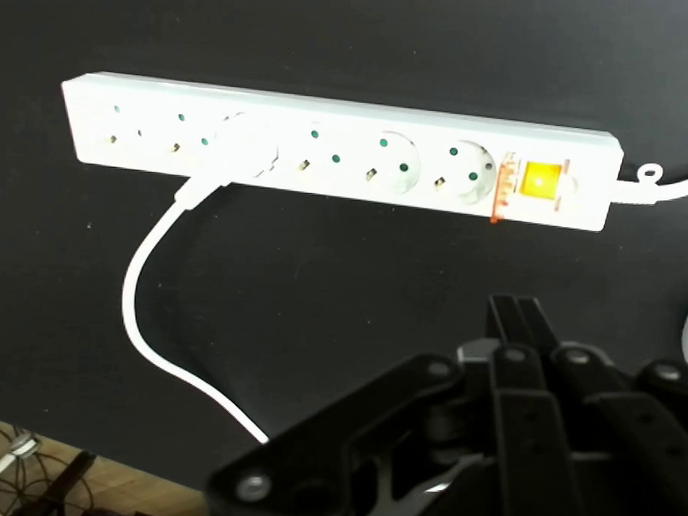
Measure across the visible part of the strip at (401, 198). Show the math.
Actual size ≈ 32.4 cm
Opposite edges: (80, 160), (604, 223)
Size in the image = √((604 − 80)² + (223 − 160)²) = 528 px
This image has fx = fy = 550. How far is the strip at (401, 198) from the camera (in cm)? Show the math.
Distance = focal length × actual size / size in the image = 550 × 32.4 / 528 = 33.8 cm
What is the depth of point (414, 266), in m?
0.388
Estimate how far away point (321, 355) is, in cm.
43.8
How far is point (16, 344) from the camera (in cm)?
47.8
